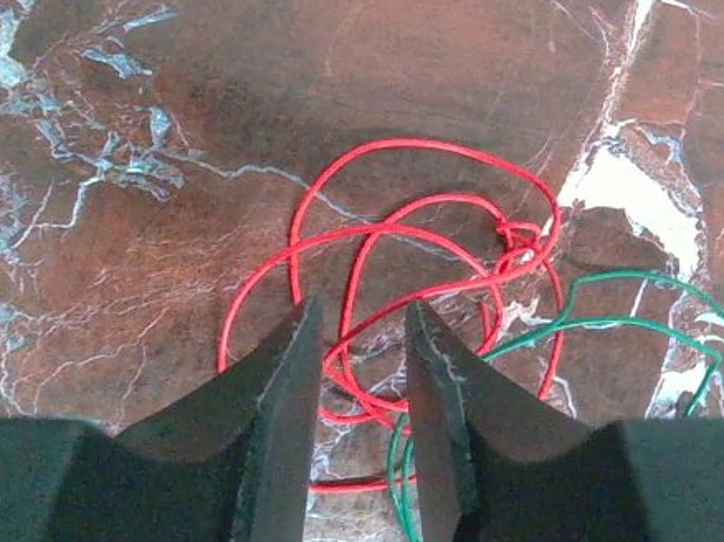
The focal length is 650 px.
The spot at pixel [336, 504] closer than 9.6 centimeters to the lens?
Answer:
Nope
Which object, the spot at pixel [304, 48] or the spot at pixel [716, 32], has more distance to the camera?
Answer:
The spot at pixel [716, 32]
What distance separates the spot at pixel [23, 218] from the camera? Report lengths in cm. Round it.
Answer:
~16 centimeters
